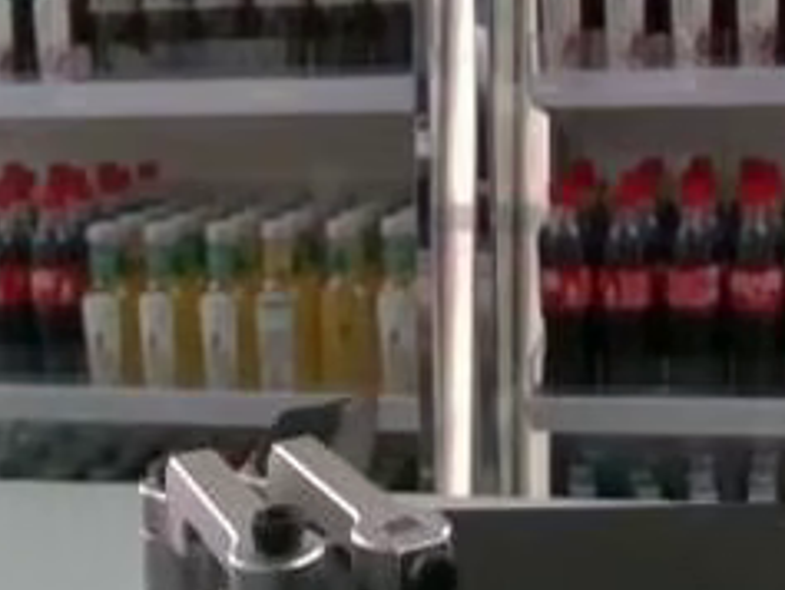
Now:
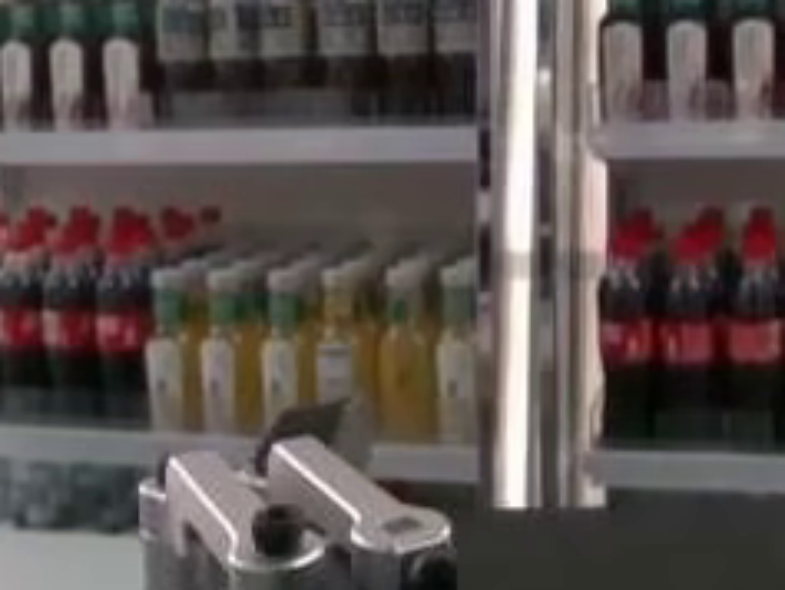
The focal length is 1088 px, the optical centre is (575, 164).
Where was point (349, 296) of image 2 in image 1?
[289, 248]
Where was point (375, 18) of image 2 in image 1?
out of view
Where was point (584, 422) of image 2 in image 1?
[525, 369]
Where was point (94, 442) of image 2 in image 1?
[32, 399]
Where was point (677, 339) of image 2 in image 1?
[616, 287]
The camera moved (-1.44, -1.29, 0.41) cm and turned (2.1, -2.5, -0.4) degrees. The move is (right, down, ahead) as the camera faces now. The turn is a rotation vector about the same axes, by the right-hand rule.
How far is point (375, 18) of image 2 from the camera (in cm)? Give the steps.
Match in image 1: out of view, so can't triangulate
Depth by eye: about 128.5 cm
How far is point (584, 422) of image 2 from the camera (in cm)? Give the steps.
Match in image 1: (525, 369)
Lens distortion: small
Without the rotation = (525, 369) rotated by (-2.1, 2.5, 0.4) degrees = (571, 410)
Disparity in x = 571 - 584 = -13 px
Pixels from centre = 571 - 575 = -4 px
Depth = (focal length * move right - pixels from centre * move ahead) / disparity = (1088 * (-1.44) - (-4) * 0.41) / (-13) = (-1566.72 - (-1.64)) / (-13) = -1565.08 / (-13) = 120.4 cm
